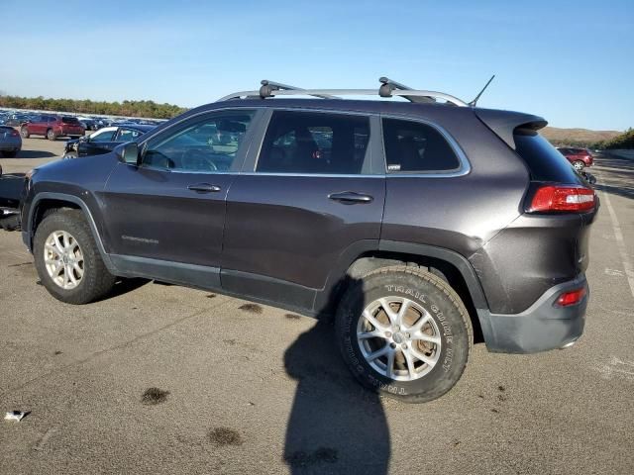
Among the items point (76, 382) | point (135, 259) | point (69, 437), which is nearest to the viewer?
point (69, 437)

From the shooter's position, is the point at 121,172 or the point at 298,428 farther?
the point at 121,172

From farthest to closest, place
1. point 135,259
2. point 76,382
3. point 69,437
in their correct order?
point 135,259, point 76,382, point 69,437

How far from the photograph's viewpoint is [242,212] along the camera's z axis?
344 cm

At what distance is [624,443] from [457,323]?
111 cm

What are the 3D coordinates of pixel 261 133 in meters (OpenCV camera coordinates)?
(-0.40, -0.75, 3.58)

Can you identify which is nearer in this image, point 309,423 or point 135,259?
point 309,423

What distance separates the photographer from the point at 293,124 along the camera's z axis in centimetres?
353

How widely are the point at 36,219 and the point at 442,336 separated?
372 centimetres

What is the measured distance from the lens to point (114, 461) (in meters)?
2.42

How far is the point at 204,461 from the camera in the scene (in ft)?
8.09

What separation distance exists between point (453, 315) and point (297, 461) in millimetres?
1207

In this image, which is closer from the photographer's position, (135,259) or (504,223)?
(504,223)

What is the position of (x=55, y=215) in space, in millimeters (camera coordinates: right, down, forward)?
(-2264, -193, 4301)

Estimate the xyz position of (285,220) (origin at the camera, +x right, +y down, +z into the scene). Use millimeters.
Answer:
(-207, -115, 3285)

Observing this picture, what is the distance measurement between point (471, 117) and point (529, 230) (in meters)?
0.78

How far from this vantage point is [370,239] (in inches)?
120

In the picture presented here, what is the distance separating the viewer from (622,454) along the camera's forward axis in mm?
2664

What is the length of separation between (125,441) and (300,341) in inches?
63.7

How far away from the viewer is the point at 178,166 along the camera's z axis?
3883mm

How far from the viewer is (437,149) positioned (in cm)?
305

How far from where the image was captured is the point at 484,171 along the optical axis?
2873 millimetres

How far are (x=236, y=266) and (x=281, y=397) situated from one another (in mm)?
980
